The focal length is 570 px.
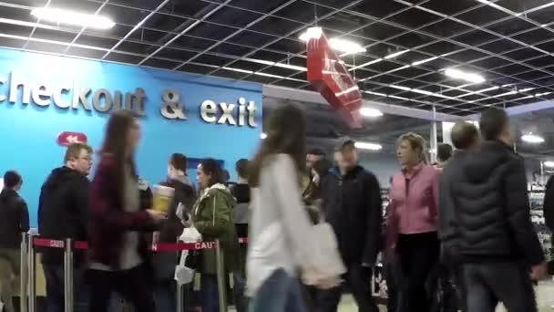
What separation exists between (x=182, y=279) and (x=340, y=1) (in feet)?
14.5

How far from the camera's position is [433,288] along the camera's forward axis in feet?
12.6

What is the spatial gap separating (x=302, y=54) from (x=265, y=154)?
7.90 metres

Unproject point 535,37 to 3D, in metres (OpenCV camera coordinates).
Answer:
(4.12, -1.88, 9.16)

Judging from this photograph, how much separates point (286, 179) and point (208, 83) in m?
9.08

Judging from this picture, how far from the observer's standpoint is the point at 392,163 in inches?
876

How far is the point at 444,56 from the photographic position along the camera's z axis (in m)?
9.99

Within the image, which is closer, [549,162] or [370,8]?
[370,8]

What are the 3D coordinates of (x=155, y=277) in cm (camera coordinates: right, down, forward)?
(-99, 99, 468)

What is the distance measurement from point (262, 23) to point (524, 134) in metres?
11.5

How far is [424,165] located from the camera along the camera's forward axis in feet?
13.2

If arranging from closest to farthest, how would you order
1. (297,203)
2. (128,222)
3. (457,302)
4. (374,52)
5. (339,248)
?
(297,203), (128,222), (339,248), (457,302), (374,52)

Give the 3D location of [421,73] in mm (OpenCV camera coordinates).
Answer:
(2792, -1594, 11086)

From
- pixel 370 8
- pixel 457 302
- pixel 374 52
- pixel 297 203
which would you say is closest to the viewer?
pixel 297 203

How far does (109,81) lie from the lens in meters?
9.88

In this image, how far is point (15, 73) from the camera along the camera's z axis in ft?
29.8

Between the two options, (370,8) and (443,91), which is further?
(443,91)

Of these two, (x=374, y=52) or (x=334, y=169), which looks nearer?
(x=334, y=169)

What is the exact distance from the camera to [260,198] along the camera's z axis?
2.09 metres

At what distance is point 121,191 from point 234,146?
8.22 m

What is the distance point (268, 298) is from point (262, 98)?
10.7m

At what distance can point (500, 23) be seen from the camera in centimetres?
846

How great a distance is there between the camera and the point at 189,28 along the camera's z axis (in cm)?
854
